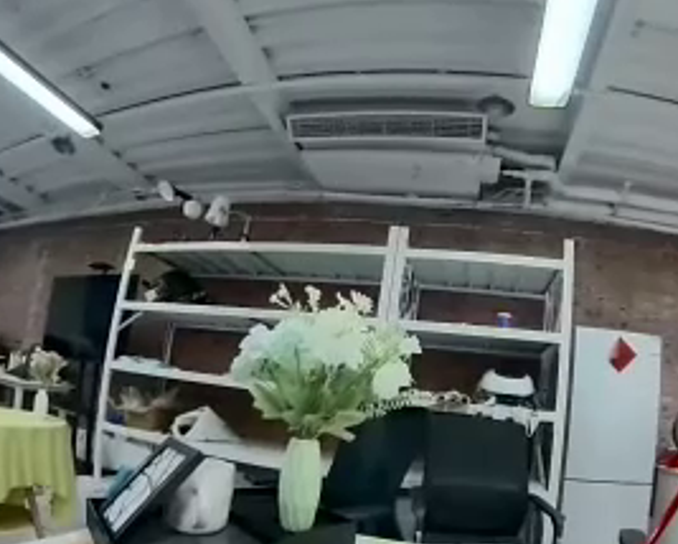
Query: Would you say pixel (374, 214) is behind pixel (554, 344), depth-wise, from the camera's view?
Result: yes
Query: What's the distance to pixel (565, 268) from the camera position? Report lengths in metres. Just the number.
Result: 1.84
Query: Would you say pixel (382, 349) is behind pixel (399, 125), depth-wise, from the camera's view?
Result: no
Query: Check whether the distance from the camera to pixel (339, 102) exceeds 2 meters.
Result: yes
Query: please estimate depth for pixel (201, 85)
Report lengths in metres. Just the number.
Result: 2.67
